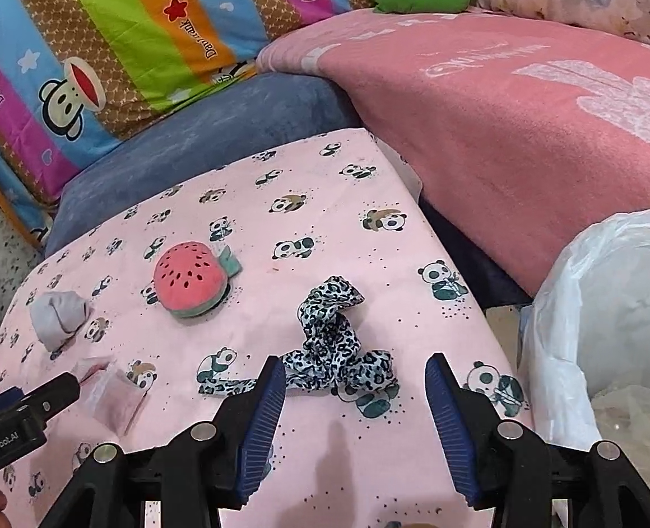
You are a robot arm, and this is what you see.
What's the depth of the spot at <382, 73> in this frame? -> It's 48.8 centimeters away.
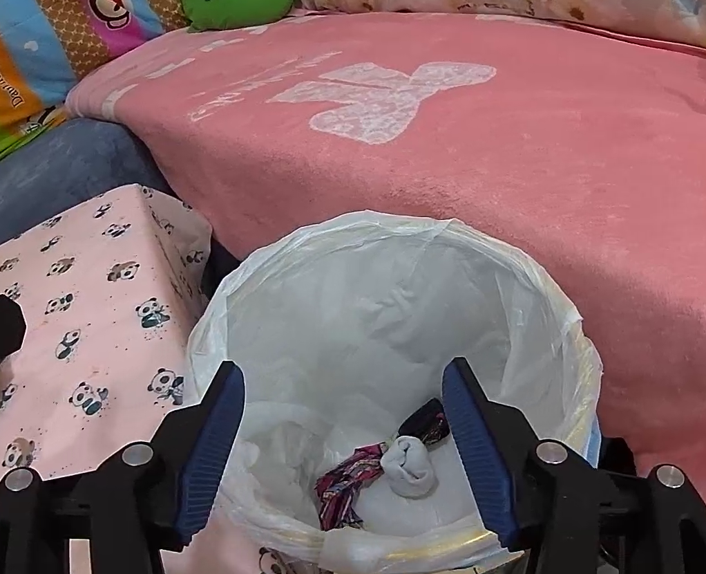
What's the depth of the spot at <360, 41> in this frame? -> It's 69.8 centimeters away.
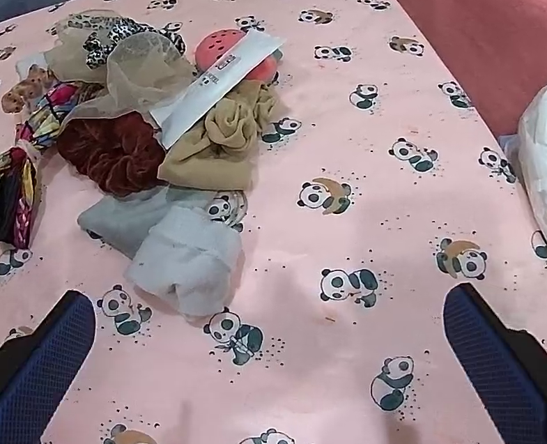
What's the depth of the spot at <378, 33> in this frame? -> It's 39.7 centimeters away.
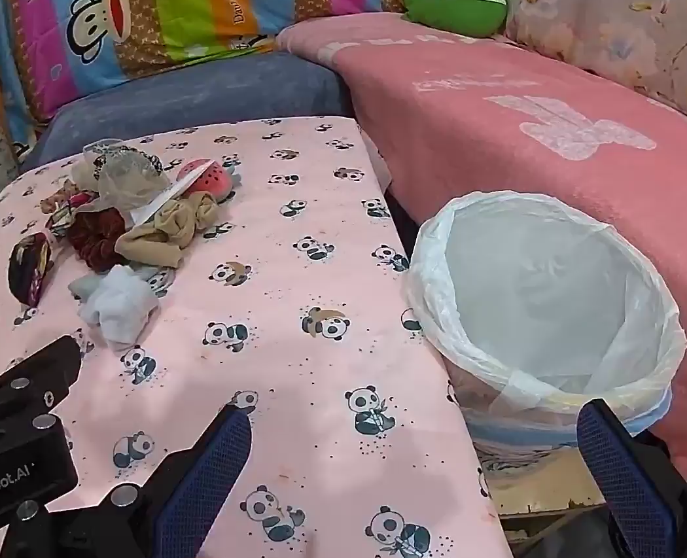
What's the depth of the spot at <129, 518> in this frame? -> It's 6.3 centimeters away.
